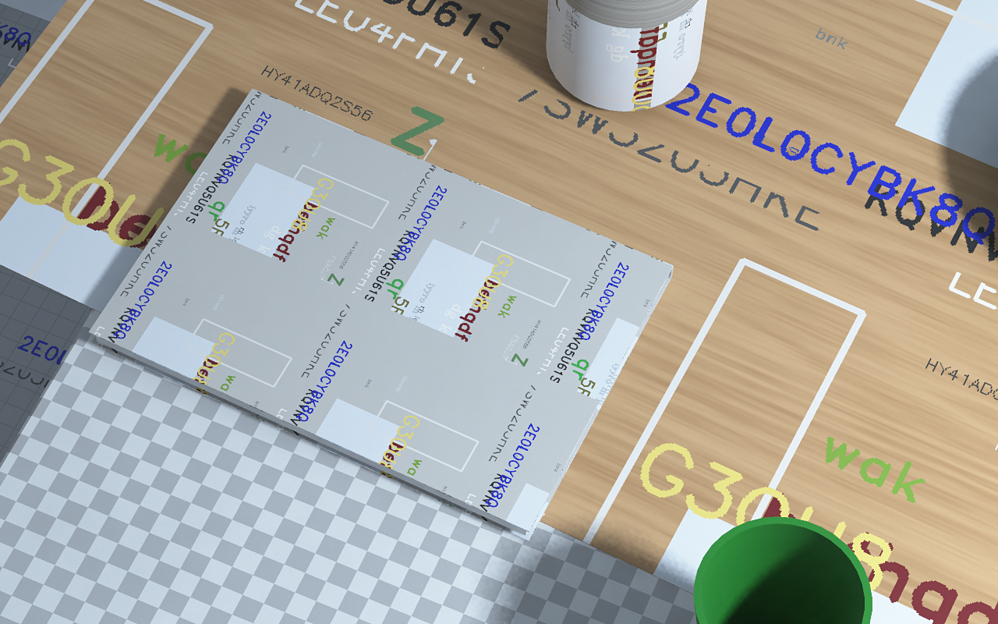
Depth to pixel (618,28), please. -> About 111.9 centimeters.
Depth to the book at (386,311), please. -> About 111.3 centimeters.
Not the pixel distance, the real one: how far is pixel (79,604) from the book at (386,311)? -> About 18.7 centimeters.
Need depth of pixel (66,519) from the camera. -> About 107.1 centimeters.
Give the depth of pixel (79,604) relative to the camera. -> About 105.1 centimeters.
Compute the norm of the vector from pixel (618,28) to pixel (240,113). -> About 18.3 centimeters.
